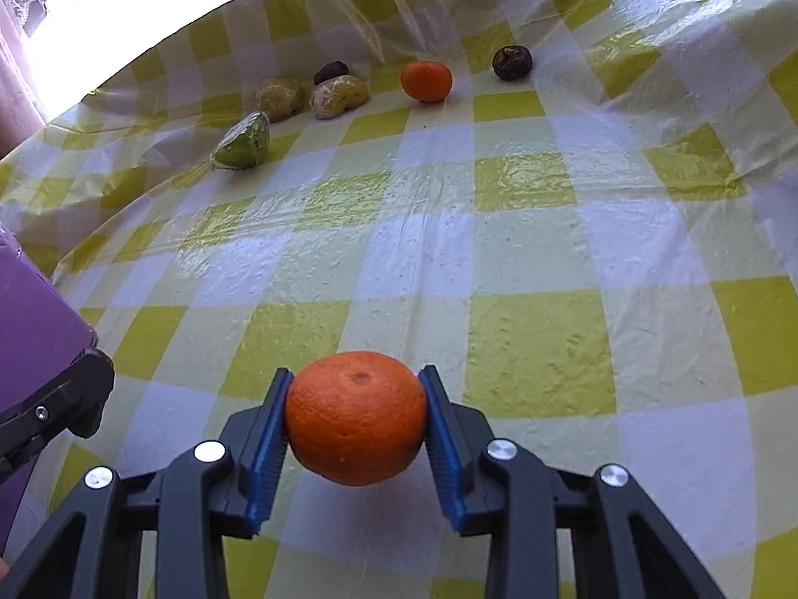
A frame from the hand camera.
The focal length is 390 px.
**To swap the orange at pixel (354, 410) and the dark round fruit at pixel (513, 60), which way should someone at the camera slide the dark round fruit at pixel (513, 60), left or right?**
left

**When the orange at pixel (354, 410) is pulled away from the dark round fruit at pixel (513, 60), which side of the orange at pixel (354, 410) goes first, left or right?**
left

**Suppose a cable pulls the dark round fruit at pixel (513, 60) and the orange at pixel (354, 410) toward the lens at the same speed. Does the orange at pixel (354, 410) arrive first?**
yes

